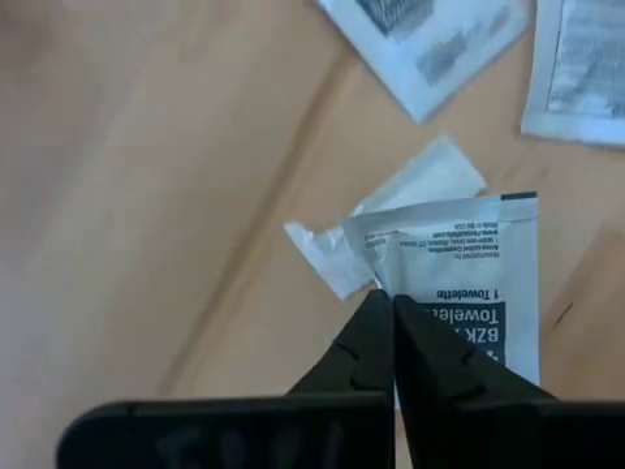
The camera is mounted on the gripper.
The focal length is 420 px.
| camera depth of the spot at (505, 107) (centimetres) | 12.9 |
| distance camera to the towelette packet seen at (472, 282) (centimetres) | 13.1 |
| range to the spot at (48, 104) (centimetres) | 14.5 |
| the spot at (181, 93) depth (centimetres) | 14.0 |
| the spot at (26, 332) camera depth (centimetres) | 15.2 |
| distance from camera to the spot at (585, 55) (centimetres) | 12.4 |
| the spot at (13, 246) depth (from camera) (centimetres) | 15.0 |
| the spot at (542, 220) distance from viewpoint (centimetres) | 13.0 |
